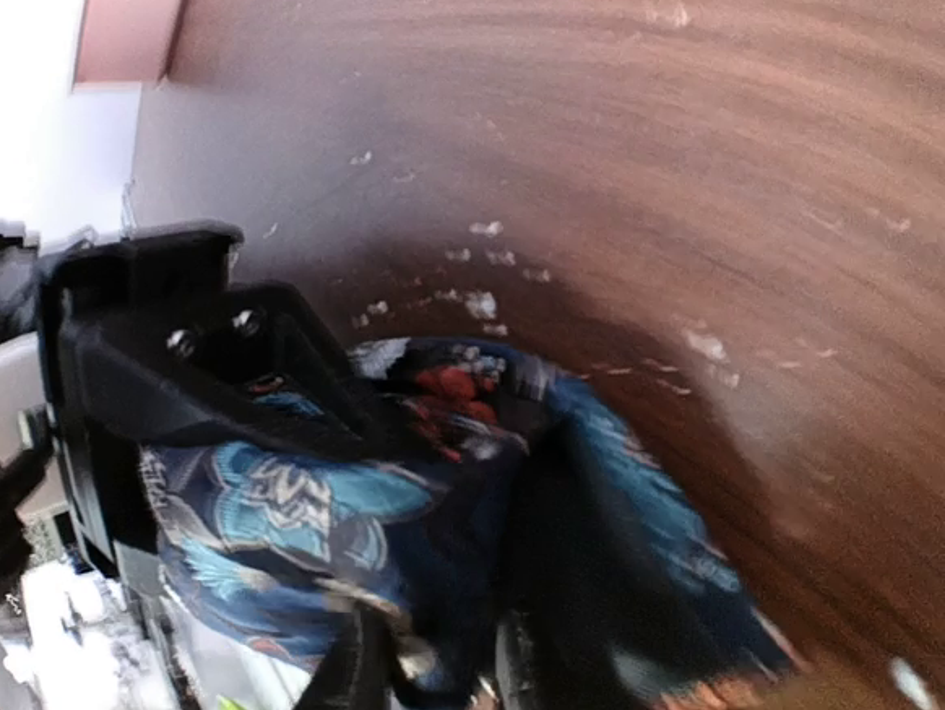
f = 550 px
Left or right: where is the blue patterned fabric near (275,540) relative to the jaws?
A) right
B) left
B)
